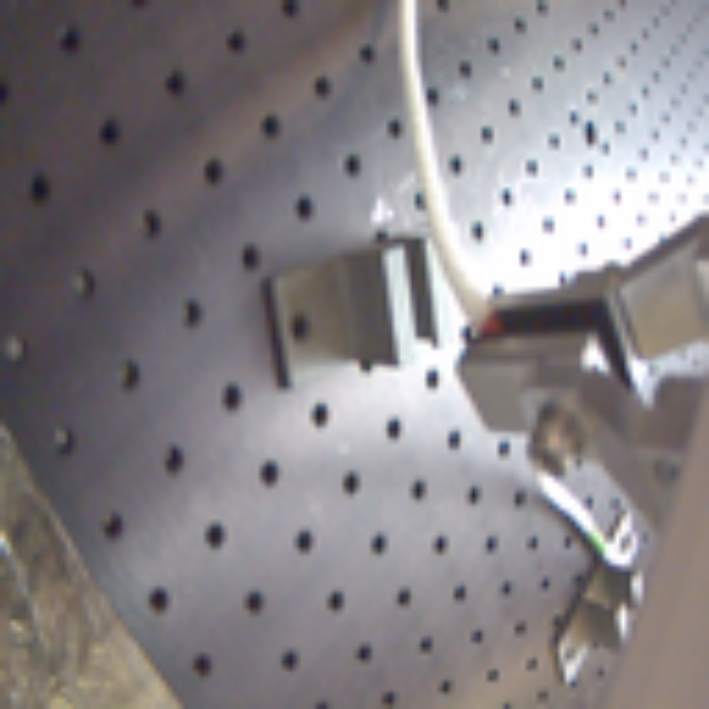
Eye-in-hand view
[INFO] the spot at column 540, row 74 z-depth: 28 cm
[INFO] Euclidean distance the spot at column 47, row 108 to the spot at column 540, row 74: 23 cm
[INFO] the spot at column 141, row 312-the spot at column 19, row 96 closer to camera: the spot at column 19, row 96
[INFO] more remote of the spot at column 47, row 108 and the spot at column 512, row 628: the spot at column 512, row 628
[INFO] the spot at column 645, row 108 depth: 36 cm
